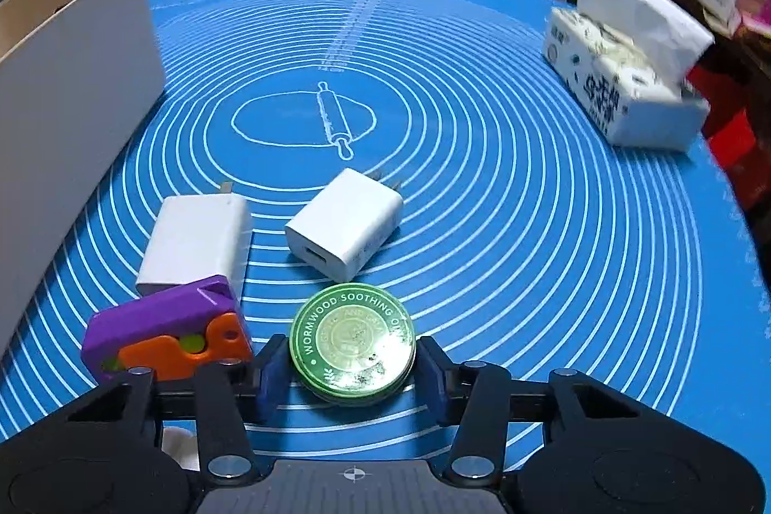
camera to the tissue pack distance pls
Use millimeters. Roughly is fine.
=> 207 millimetres.
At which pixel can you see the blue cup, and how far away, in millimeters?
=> I don't see the blue cup anywhere in the frame.
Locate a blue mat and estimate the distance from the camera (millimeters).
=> (522, 223), 203 millimetres
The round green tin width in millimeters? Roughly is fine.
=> 41 millimetres.
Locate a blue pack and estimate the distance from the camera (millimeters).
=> I can't spot any blue pack.
